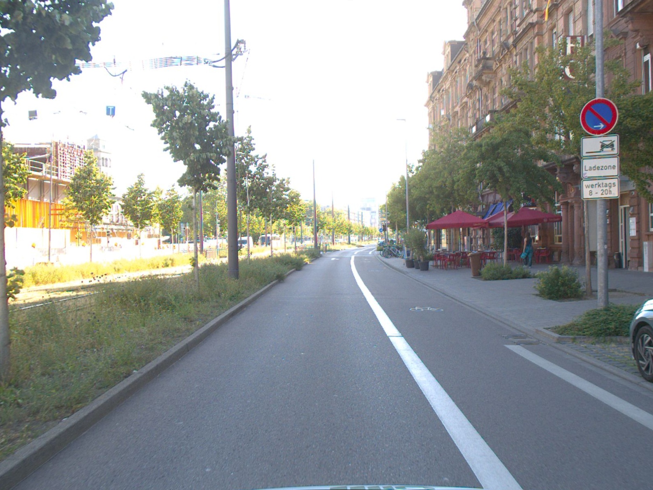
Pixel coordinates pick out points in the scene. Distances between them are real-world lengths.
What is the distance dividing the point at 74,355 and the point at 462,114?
51.4m

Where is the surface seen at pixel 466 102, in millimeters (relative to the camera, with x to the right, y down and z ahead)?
(11810, -11398, 55055)

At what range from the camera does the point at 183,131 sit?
1557cm

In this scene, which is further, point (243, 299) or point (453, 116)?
point (453, 116)

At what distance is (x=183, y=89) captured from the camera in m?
16.2

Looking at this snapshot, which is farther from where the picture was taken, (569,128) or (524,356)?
(569,128)

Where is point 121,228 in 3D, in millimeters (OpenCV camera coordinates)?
(-22121, -1705, 71752)

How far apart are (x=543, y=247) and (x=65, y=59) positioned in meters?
31.6

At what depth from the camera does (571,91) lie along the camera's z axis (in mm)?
16652

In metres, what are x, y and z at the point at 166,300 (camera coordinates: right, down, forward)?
(-3.48, 1.15, 14.44)

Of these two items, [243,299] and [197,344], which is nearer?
[197,344]

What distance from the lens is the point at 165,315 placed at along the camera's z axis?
12.1 metres

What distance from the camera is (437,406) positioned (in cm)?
648

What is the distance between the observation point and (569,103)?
16.6m

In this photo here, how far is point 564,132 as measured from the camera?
55.9 feet

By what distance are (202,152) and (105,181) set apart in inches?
855

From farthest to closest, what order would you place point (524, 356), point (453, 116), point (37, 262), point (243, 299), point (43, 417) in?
point (453, 116) → point (37, 262) → point (243, 299) → point (524, 356) → point (43, 417)

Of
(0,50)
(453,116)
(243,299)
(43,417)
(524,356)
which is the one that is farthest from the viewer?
(453,116)

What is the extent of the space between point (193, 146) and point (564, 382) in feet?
35.4

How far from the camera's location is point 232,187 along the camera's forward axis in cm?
2155

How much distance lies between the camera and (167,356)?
8.51m

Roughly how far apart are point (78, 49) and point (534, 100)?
1334cm

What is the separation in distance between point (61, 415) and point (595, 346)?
24.8 ft
